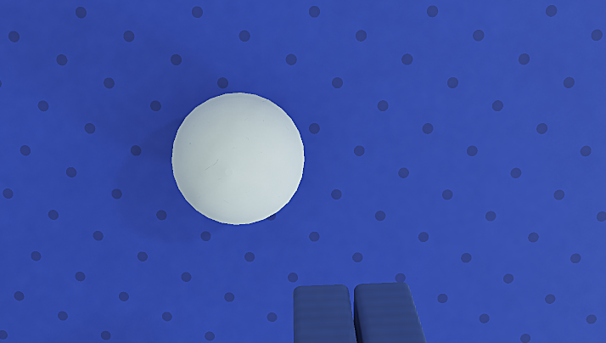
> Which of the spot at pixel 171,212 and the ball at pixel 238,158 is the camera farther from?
the spot at pixel 171,212
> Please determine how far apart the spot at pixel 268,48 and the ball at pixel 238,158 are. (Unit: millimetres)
49 millimetres
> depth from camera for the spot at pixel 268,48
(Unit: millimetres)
185 millimetres
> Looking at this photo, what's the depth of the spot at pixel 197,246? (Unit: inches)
7.8 inches
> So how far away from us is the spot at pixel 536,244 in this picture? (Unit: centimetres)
19.6 centimetres
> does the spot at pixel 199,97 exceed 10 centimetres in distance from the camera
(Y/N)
Y
